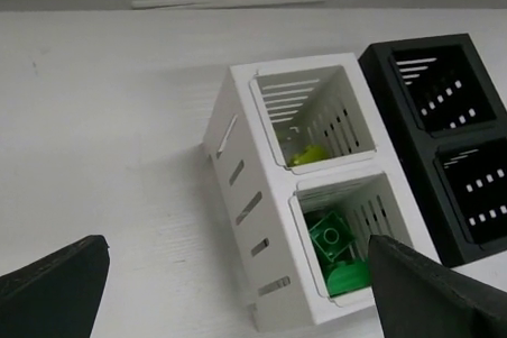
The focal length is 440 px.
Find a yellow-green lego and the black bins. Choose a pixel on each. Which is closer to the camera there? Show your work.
Yellow-green lego: pixel (305, 154), depth ≈ 38.7 cm
Black bins: pixel (462, 145), depth ≈ 34.7 cm
Comparison: 34.7 < 38.7
Answer: black bins
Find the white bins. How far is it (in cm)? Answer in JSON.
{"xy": [260, 212], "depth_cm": 32.1}
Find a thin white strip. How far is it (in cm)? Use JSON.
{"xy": [227, 1], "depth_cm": 50.0}
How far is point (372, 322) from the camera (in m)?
0.417
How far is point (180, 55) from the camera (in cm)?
45.9
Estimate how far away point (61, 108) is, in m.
0.409
